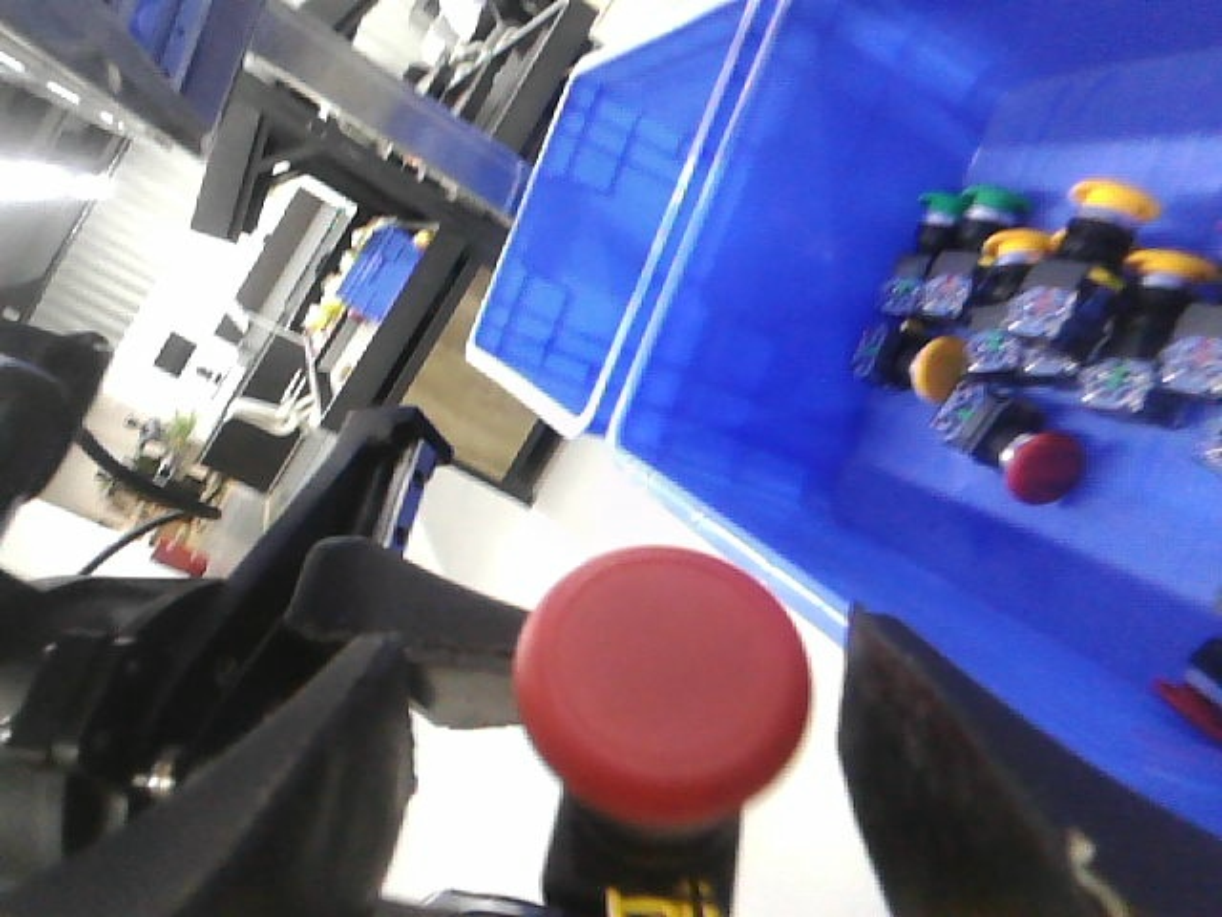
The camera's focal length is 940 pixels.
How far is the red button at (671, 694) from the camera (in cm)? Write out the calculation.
True size ≈ 3.6 cm
Endpoints: (560, 583), (763, 785)
Size in pixels = √((763 − 560)² + (785 − 583)²) = 286 px
Depth = focal length × true size ÷ size in pixels = 940 × 3.6 ÷ 286 = 11.8 cm
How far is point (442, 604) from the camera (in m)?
0.173
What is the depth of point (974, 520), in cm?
50.3
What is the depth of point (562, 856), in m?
0.142
